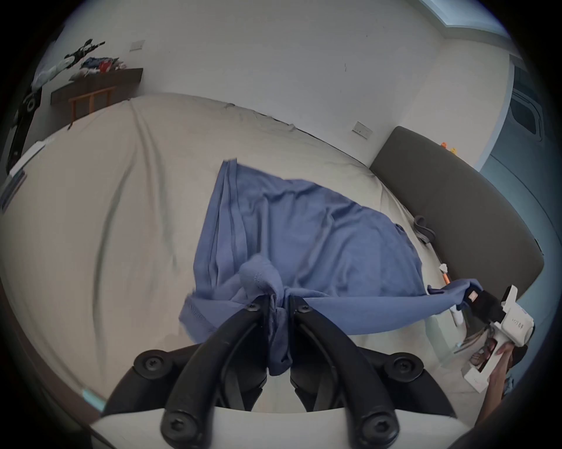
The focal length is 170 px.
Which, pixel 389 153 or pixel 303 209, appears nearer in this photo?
pixel 303 209

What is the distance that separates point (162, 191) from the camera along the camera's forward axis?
24.0 centimetres

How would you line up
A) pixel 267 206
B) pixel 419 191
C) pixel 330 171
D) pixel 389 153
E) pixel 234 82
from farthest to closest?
pixel 389 153 > pixel 234 82 > pixel 419 191 > pixel 330 171 > pixel 267 206

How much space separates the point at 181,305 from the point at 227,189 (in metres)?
0.218

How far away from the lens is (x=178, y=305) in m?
0.147

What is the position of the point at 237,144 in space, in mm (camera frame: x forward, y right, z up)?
(494, -143, 264)

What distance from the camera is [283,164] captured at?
0.516 m

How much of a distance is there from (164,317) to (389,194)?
119.0cm

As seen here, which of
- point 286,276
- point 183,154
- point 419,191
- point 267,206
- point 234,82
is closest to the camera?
point 286,276

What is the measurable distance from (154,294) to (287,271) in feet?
0.593

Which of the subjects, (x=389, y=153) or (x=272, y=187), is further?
(x=389, y=153)

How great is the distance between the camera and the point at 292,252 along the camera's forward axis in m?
0.267

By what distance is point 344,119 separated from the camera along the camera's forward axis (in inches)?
43.55

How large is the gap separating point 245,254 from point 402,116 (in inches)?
66.24

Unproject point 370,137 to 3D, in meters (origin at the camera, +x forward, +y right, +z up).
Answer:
(1.187, 0.772, 0.767)

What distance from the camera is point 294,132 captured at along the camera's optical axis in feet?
3.249

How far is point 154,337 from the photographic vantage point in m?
0.111

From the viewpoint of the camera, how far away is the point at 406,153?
36.62 inches

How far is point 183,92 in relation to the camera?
0.901 meters

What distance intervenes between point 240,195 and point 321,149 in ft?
2.654

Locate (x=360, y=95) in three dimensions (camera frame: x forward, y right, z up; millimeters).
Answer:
(948, 621, 1021)

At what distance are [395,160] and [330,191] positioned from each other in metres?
1.036

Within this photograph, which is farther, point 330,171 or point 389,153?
point 389,153
